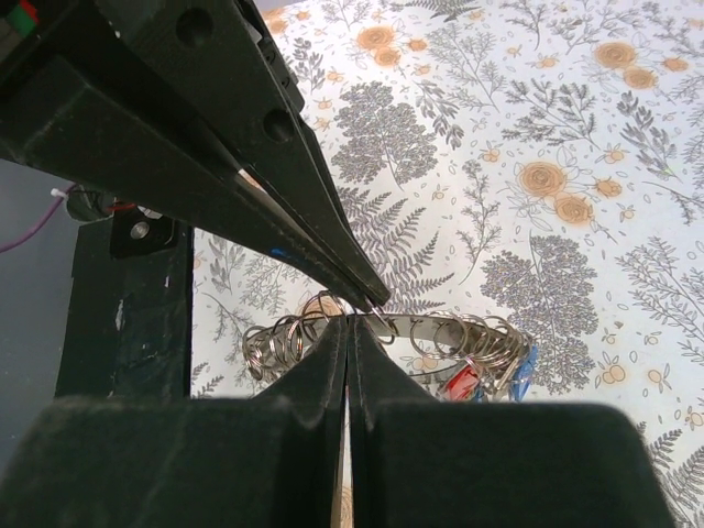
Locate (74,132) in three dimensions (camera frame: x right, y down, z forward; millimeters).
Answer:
(-57, -28, 87)

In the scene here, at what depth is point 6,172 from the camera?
0.529 meters

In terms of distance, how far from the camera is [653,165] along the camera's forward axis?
37.9cm

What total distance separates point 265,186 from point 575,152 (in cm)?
36.9

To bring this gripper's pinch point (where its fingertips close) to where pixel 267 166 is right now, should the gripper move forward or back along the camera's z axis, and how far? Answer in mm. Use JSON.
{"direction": "back", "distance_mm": 30}

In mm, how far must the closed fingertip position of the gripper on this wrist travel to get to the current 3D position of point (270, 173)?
58

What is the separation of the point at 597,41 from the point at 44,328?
0.638 m

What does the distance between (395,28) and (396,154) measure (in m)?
0.203

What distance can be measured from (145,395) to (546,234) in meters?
0.373

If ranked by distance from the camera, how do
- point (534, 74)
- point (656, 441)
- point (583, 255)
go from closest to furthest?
point (656, 441)
point (583, 255)
point (534, 74)

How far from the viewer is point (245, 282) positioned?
394 millimetres

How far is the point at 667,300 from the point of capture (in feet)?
1.061

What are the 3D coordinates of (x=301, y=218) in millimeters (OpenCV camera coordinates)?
(-15, -15, 133)

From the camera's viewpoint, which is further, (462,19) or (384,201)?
(462,19)

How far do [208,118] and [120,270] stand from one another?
380mm

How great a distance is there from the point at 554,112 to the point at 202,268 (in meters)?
0.375

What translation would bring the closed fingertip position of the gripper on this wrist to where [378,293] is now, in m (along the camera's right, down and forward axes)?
(0.011, -0.010, 0.009)

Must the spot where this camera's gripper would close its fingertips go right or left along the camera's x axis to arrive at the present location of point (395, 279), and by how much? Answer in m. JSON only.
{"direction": "right", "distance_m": 0.038}

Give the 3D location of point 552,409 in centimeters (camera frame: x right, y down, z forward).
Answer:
(1.6, 1.1, 3.4)

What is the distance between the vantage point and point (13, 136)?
83 millimetres

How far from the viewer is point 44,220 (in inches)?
18.67

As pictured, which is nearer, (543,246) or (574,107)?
(543,246)

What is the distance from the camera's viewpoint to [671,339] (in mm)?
310

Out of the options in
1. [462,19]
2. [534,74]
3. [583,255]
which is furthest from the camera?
[462,19]

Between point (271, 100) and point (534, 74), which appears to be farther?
point (534, 74)

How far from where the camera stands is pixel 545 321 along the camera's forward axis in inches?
13.08

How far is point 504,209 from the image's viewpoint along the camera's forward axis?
384 mm
